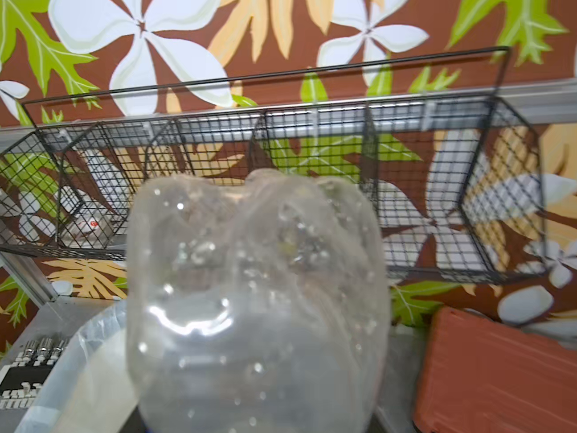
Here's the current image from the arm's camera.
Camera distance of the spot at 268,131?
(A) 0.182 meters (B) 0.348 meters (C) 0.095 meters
(B) 0.348 meters
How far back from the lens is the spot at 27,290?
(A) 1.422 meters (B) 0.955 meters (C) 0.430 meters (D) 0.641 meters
(D) 0.641 meters
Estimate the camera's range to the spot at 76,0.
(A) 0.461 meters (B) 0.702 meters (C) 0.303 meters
(C) 0.303 meters
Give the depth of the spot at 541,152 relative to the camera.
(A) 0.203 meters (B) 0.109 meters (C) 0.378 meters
(C) 0.378 meters
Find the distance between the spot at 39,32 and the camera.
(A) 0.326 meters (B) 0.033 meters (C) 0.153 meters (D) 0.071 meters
(A) 0.326 meters
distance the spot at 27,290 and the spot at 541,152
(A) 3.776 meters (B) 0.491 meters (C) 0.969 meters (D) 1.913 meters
(C) 0.969 meters
